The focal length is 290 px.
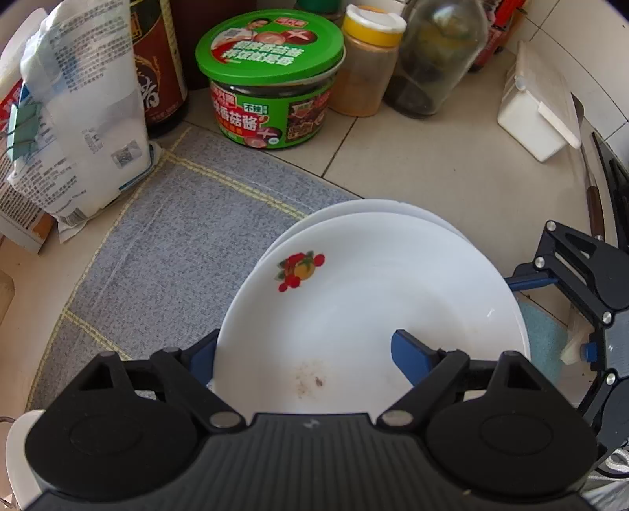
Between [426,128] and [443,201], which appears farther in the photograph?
[426,128]

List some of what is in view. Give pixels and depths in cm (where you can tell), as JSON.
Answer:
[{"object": "top plate", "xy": [374, 299], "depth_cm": 16.3}, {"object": "white box", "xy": [539, 118], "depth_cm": 22.7}, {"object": "glass bottle", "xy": [436, 59]}, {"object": "grey mat", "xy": [177, 244], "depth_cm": 18.6}]

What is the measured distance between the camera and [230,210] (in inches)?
7.79

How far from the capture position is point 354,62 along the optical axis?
7.43 inches

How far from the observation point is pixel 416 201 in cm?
22.4

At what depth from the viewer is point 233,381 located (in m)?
0.127

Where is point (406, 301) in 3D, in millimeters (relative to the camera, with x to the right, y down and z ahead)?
(57, 22, 167)

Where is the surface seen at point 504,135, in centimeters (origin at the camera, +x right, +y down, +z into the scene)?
(24.1, -15.9, 27.8)

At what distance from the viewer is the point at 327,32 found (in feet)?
0.522

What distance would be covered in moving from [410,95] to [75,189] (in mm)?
289

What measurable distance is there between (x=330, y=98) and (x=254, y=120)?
87mm

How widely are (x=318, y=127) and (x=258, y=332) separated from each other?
0.549ft

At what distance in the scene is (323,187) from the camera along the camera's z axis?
0.213 meters

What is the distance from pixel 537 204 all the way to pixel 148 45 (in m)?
0.393

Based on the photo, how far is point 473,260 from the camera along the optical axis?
155 mm

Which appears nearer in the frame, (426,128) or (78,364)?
(78,364)

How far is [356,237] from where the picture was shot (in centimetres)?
15.8

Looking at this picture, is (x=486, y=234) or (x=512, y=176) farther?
(x=512, y=176)
